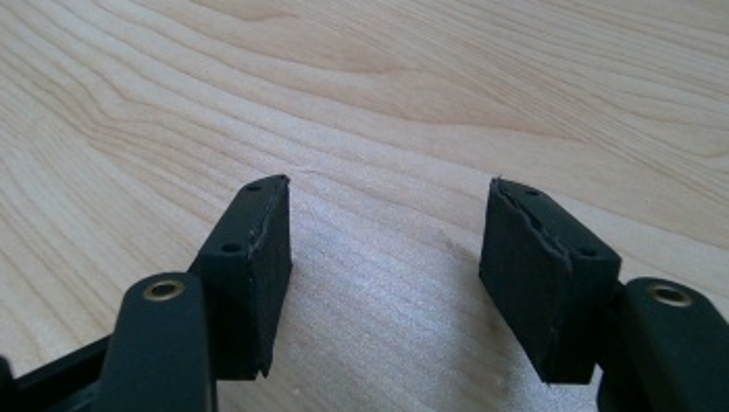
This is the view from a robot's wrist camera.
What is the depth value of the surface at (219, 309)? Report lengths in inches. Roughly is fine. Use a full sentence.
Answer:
From the lens, the surface at (219, 309) is about 3 inches away.
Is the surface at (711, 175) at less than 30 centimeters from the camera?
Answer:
yes
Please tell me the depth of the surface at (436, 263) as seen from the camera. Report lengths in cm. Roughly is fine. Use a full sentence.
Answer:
Measured from the camera, the surface at (436, 263) is 11 centimeters away.
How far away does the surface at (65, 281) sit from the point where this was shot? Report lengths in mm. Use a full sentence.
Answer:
The distance from the camera to the surface at (65, 281) is 103 millimeters.
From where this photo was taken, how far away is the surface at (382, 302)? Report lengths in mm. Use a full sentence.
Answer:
In this image, the depth of the surface at (382, 302) is roughly 104 millimeters.
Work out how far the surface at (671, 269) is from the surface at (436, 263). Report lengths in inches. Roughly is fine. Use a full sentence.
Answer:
The surface at (671, 269) and the surface at (436, 263) sit about 2 inches from each other.
